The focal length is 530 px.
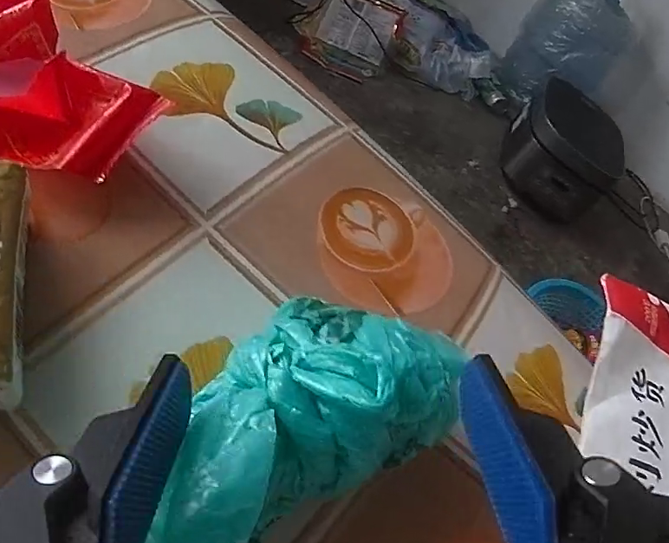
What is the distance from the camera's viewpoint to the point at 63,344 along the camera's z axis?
0.494 feet

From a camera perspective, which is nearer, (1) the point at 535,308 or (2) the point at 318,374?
(2) the point at 318,374

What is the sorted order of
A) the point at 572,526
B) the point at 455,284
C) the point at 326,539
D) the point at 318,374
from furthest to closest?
1. the point at 455,284
2. the point at 326,539
3. the point at 318,374
4. the point at 572,526

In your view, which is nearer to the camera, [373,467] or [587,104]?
[373,467]

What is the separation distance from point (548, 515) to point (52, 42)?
8.77 inches

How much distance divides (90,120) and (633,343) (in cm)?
25.2

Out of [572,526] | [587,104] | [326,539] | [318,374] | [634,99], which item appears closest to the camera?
[572,526]

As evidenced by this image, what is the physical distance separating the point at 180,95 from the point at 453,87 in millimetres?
1119

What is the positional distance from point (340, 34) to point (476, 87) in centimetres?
38.3

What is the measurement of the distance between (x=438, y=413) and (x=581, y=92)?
121.7 cm

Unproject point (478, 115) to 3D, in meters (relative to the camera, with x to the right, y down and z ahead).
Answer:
(0.355, -0.377, 1.235)

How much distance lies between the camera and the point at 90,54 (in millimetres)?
214

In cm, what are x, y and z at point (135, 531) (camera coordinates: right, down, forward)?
(-3.2, 4.2, 7.5)

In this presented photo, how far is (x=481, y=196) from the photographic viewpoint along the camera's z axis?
42.21 inches

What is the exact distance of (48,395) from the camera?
0.141 m

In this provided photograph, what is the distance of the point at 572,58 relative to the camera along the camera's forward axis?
1132 mm

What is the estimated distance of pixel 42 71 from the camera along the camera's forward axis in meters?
0.169

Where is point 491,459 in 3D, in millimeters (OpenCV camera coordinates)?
(30, 36, 94)

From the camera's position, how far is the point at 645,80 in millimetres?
1256

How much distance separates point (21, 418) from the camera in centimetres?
13.4

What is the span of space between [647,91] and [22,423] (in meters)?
1.605

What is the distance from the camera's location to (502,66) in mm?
1289

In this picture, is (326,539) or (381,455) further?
(326,539)
